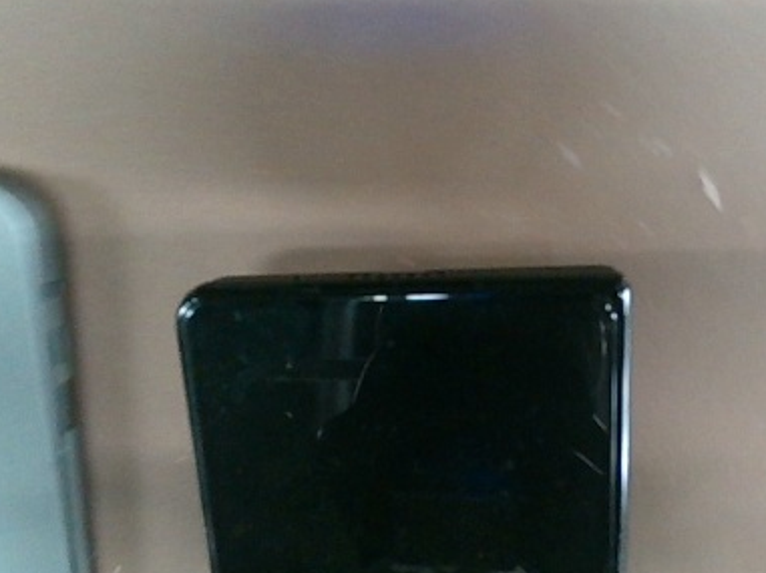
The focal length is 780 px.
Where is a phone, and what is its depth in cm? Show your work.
Pixel: (411, 437)
Endpoints: (213, 564), (619, 553)
Size in the image = sqrt((619 - 213)^2 + (564 - 553)^2) = 406 px
Real size ≈ 7.0 cm
Depth = focal length * real size / size in the image = 780 * 7.0 / 406 = 13.4 cm
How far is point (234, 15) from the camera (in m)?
0.132
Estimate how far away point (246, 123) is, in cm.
14.0
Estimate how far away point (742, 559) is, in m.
0.181
